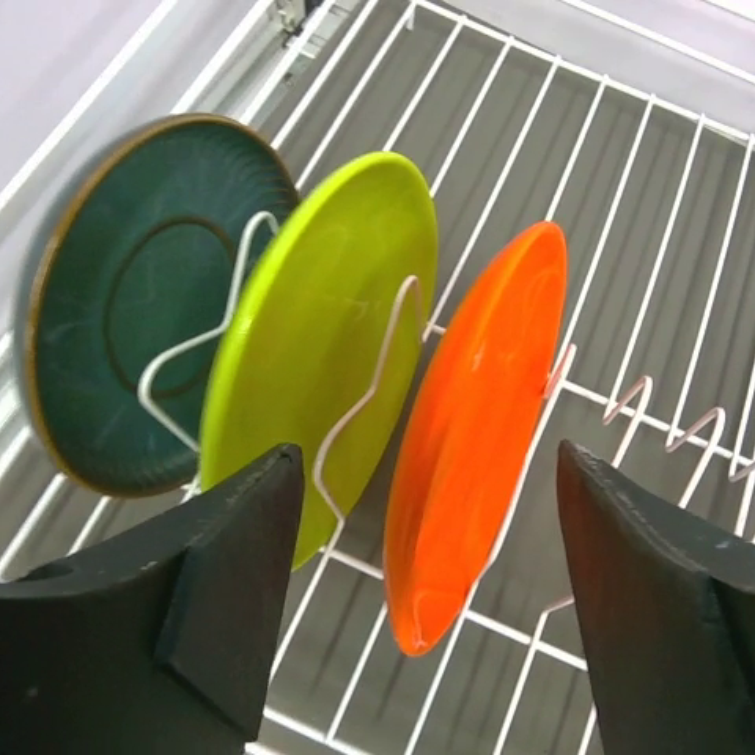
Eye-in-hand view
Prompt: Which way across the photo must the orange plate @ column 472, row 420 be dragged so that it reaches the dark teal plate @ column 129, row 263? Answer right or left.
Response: Left.

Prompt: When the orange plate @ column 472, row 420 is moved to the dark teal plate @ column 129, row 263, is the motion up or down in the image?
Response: Up.

